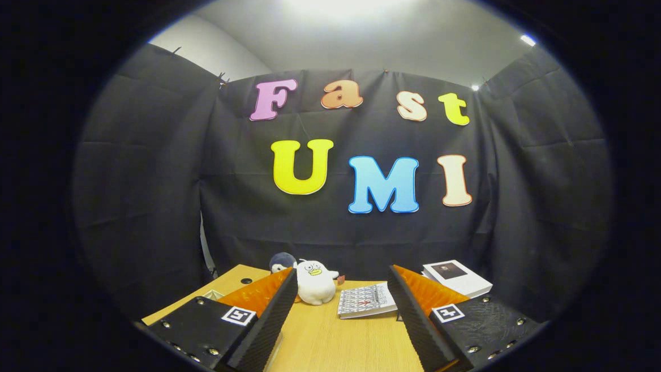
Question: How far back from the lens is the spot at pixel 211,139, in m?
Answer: It's 0.961 meters away.

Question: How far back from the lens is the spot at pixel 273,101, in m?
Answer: It's 1.001 meters away.

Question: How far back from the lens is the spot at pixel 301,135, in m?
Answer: It's 0.973 meters away.

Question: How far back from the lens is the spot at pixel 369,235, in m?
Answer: It's 0.873 meters away.

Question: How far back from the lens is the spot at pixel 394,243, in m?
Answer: It's 0.853 meters away.

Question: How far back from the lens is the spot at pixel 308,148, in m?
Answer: It's 0.961 meters away.

